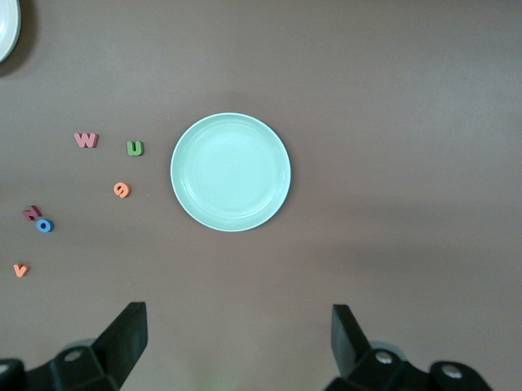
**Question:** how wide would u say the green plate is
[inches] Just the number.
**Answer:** 7.9

